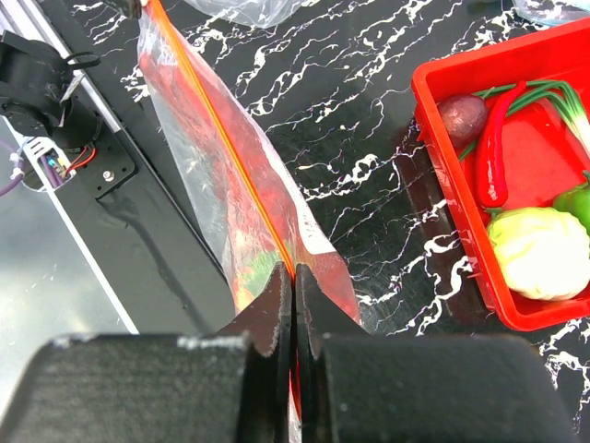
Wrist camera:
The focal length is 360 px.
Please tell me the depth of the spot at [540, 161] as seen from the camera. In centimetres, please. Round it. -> 43 centimetres
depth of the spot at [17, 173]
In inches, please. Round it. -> 19 inches
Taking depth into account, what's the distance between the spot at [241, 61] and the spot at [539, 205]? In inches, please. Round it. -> 17 inches
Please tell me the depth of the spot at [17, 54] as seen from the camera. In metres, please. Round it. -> 0.36 metres
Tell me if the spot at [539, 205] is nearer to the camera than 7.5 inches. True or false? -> false
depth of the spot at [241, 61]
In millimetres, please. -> 507 millimetres
